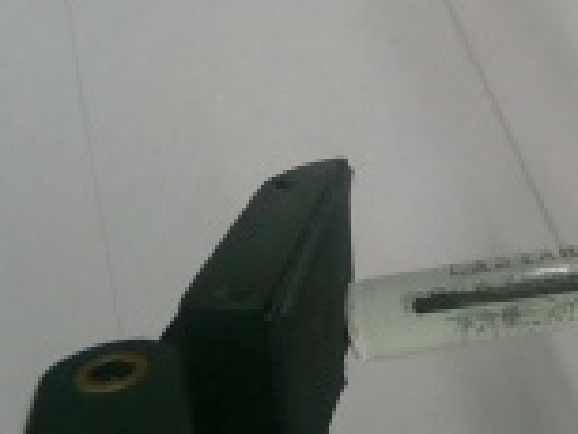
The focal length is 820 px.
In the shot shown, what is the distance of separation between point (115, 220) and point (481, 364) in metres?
0.086

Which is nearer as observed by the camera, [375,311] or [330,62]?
[375,311]

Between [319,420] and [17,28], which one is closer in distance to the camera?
[319,420]

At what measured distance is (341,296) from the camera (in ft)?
0.304

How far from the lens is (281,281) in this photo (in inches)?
2.98

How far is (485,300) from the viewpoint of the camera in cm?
8.0

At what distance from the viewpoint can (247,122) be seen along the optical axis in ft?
0.657

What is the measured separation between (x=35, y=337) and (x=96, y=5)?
0.292 feet

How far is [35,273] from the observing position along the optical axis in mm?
191

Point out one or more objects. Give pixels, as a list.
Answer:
- small clear glass vial [515,292]

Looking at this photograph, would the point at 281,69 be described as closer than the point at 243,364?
No

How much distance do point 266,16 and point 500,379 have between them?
0.363 feet

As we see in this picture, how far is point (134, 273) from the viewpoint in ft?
0.612

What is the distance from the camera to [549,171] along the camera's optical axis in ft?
0.588

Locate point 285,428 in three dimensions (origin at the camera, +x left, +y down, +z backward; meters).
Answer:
(0.000, 0.018, -0.074)

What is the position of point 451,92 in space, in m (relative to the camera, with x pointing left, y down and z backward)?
(-0.039, -0.030, -0.194)

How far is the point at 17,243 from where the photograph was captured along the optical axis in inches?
7.68

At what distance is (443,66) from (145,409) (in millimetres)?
149
